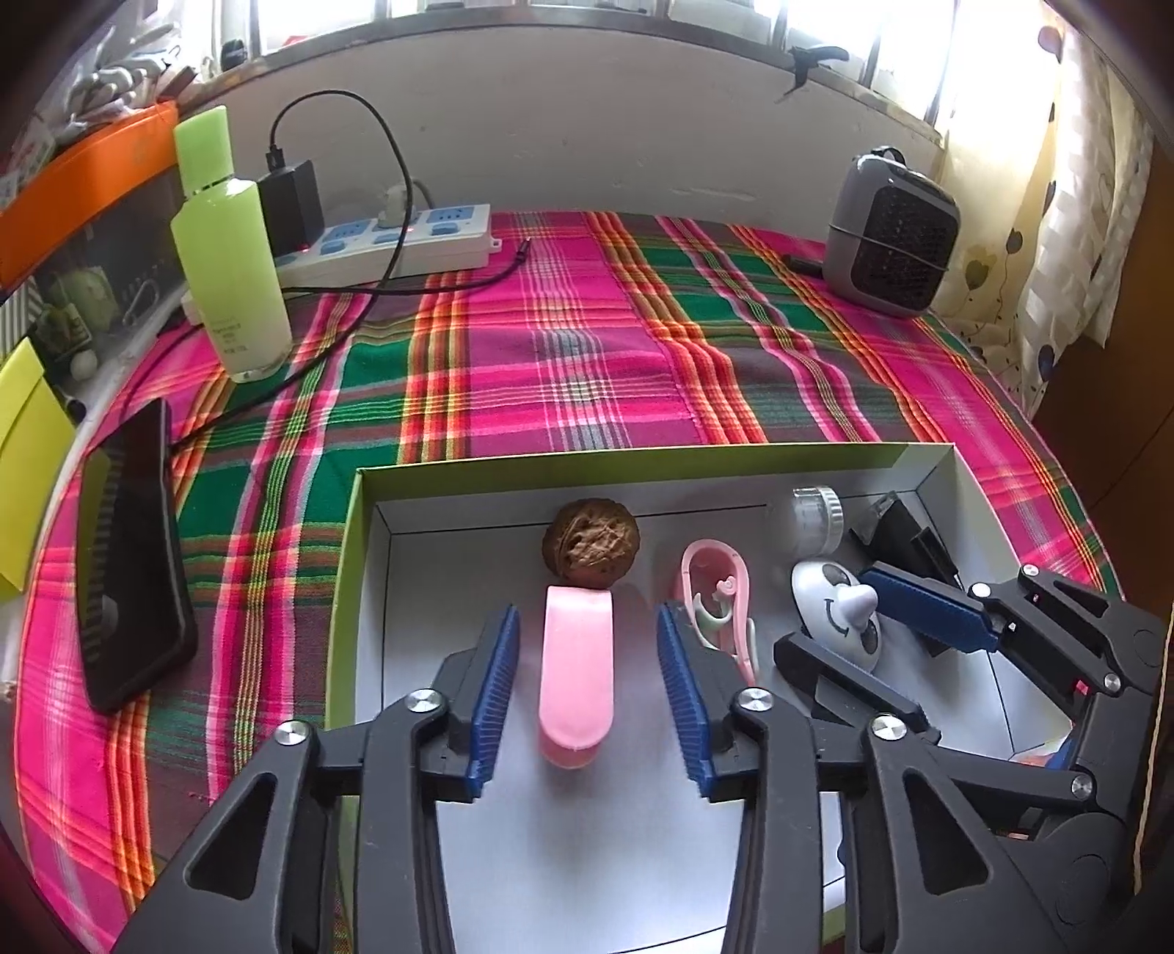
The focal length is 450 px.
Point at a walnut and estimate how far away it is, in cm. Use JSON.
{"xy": [591, 543], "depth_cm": 12.5}
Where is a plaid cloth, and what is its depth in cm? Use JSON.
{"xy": [587, 352], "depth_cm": 20.9}
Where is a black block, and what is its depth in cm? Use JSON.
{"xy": [906, 532], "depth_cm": 13.9}
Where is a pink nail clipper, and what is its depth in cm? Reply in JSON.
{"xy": [715, 587], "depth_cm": 13.1}
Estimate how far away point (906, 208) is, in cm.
22.3
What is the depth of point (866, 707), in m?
0.094
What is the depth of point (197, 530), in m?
0.138
